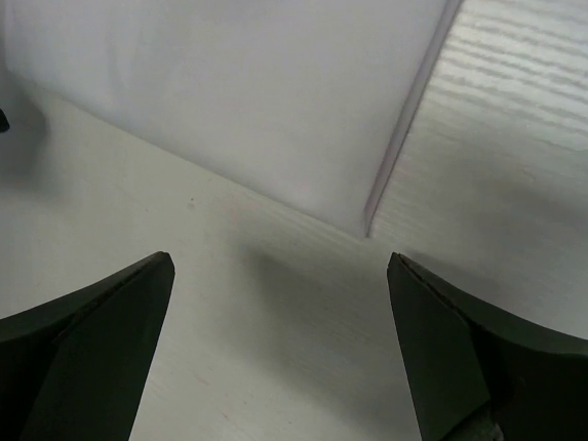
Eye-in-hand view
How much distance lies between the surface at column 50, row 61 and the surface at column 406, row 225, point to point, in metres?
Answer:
0.222 metres
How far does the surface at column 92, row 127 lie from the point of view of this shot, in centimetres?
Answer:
22.9 centimetres
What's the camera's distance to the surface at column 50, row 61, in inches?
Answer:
9.2 inches
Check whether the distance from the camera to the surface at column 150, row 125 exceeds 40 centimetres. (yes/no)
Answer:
No
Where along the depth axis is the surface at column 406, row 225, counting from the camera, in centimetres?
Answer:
16.5 centimetres
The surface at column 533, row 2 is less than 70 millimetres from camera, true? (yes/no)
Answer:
No
